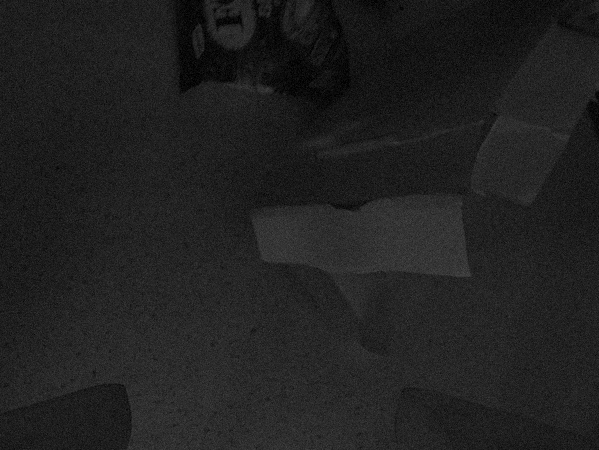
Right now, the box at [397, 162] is 12.8 cm from the gripper tips.
